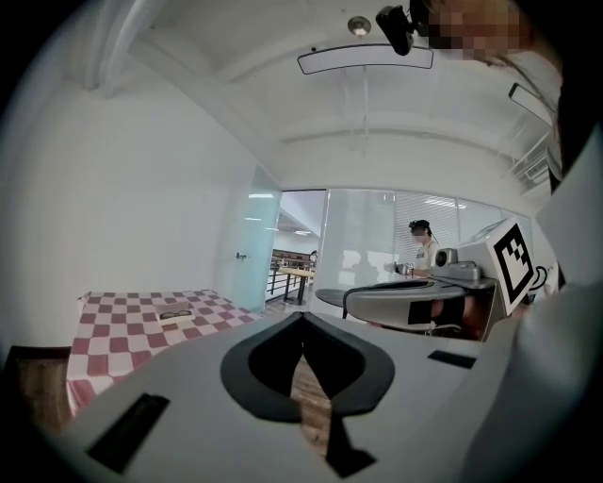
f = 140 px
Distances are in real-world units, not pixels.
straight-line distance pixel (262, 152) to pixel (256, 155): 0.22 metres
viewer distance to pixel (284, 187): 2.67 metres
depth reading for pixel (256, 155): 2.16 metres
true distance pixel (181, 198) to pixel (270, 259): 1.78 metres
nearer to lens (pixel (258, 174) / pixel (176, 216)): Pixel (176, 216)
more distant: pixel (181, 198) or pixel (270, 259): Pixel (270, 259)
